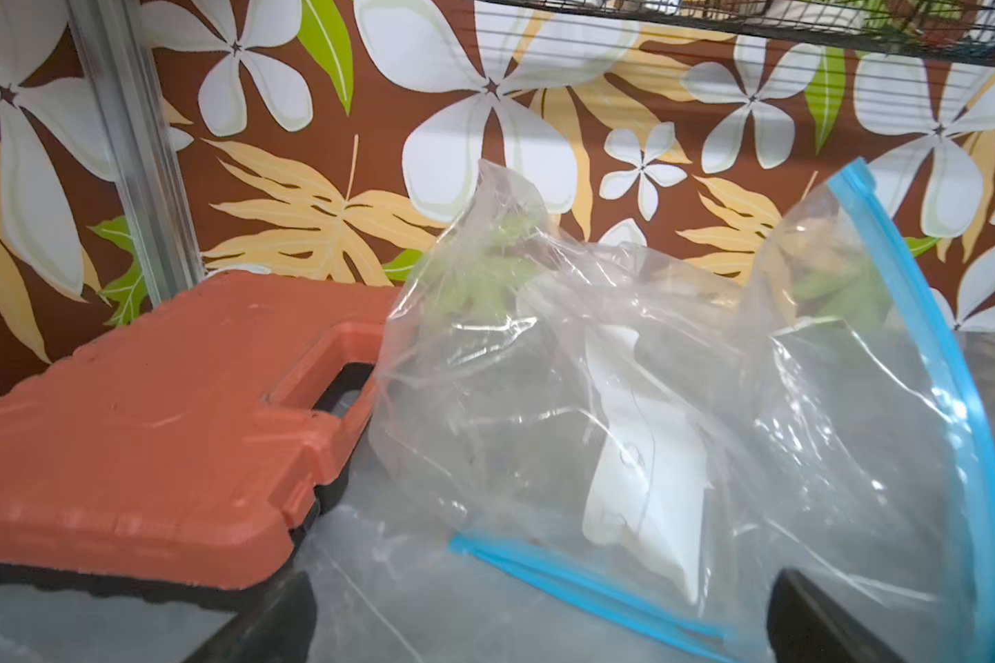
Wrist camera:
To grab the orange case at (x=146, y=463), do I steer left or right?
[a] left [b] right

a

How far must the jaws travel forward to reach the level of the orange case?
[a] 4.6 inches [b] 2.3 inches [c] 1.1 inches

a

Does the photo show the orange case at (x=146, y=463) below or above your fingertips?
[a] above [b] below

a

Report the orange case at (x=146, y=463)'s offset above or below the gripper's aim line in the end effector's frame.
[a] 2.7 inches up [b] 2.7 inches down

b

